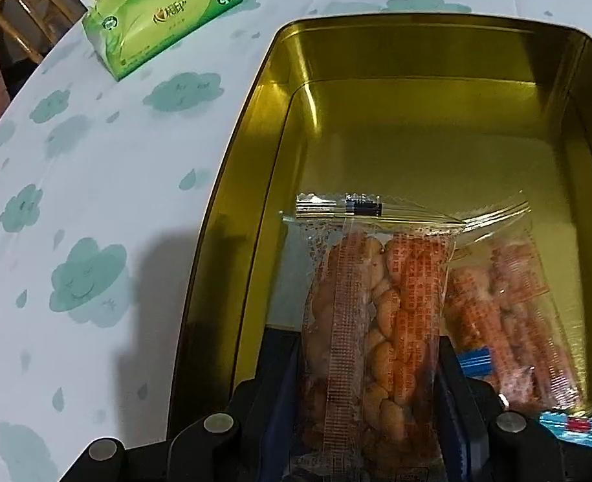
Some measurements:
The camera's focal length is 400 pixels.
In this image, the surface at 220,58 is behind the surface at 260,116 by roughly 9.8 cm.
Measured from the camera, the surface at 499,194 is 17.6 cm away.
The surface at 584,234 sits 15.4 cm from the camera.
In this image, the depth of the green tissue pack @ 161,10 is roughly 28.6 cm.
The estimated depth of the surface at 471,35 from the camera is 18.1 cm.
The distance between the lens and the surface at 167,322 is 19.1 cm.
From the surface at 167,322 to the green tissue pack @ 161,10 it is 25.8 cm.
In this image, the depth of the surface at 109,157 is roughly 26.3 cm.
